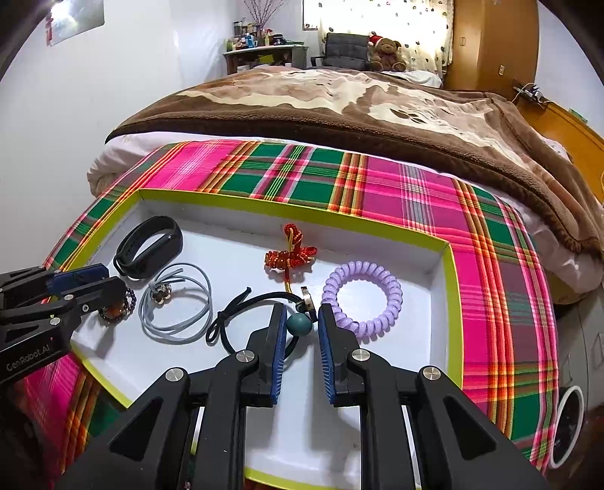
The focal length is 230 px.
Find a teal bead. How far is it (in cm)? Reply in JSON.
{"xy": [298, 323], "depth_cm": 12.3}
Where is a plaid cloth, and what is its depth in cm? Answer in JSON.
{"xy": [290, 169], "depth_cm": 24.5}
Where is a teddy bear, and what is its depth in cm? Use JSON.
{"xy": [387, 63], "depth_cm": 152.3}
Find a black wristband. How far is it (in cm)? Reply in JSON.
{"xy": [151, 259], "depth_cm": 15.1}
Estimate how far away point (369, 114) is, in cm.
59.1
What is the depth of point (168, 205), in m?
0.19
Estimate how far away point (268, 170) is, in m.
0.25
